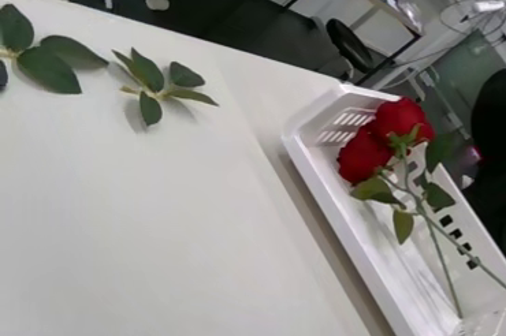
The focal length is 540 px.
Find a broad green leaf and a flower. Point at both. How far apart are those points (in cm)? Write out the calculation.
Broad green leaf: at (44, 67), depth ≈ 44.2 cm
Flower: at (363, 156), depth ≈ 76.9 cm
Offset in the image plane ≈ 30.4 cm
Depth offset = 76.9 - 44.2 = 32.7 cm
Total distance = √(offset in the image plane² + depth offset²) = √(30.4² + 32.7²) = 44.6 cm
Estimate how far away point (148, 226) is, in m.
0.437
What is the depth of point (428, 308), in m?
0.740
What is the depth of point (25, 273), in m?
0.328
